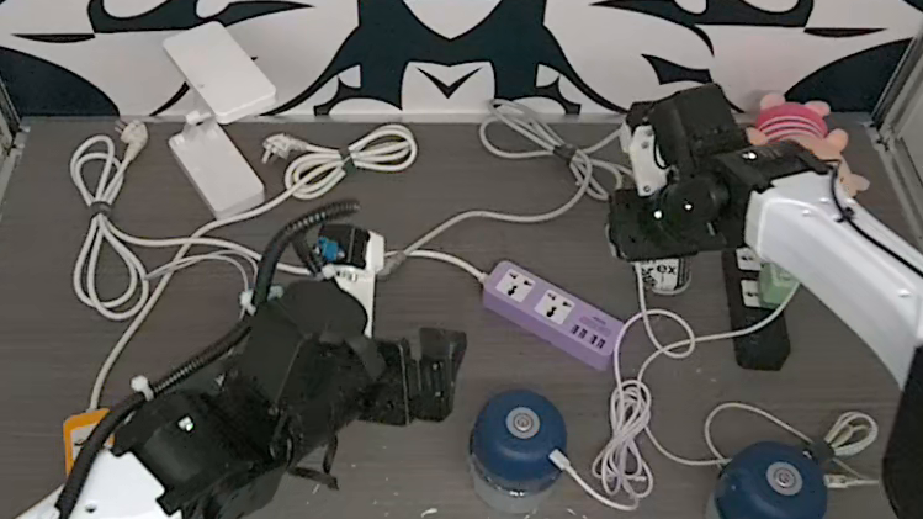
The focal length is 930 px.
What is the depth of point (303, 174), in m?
1.136
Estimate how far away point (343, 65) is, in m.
1.196
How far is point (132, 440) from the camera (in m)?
0.538
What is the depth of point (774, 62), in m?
1.198
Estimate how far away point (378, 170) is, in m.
1.152
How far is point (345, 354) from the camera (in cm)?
57.3
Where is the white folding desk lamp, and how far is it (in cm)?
(226, 86), 91.3 cm
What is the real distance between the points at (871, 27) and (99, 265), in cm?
97.9
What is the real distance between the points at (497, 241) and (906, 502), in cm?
60.4
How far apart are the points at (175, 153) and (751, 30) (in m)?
0.733
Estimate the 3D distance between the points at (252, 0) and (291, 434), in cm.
65.9
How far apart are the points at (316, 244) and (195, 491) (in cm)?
19.8
